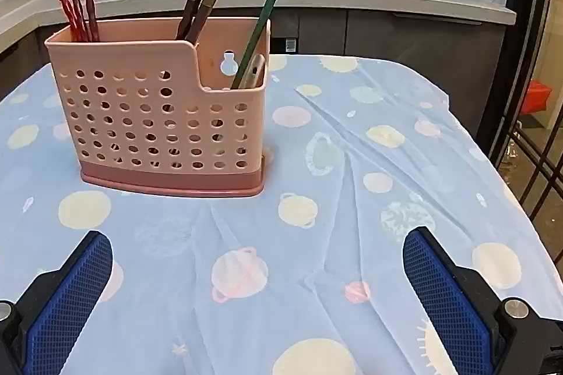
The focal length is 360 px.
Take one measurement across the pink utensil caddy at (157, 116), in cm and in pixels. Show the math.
Actual size: about 15.9 cm
Edges: (156, 18), (158, 193)
Apparent size = sqrt((158 - 156)^2 + (193 - 18)^2) = 175 px
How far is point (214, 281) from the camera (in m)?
0.246
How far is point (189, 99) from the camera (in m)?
0.271
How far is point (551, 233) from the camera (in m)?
0.756
